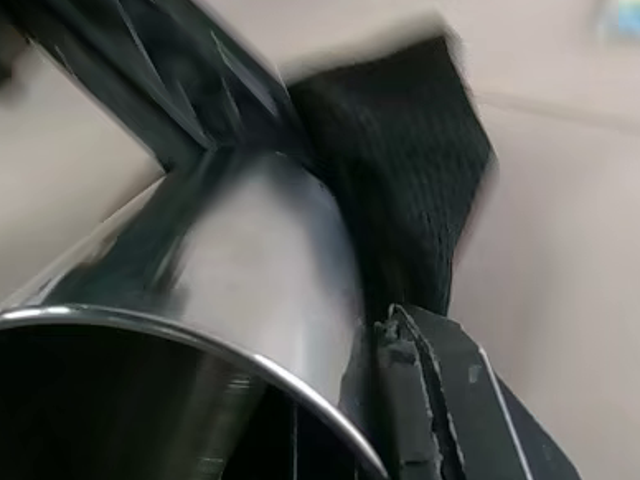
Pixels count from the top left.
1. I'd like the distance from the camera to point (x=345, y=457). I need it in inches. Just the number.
2.5
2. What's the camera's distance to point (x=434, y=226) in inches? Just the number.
4.6
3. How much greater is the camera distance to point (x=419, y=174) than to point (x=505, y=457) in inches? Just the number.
2.4
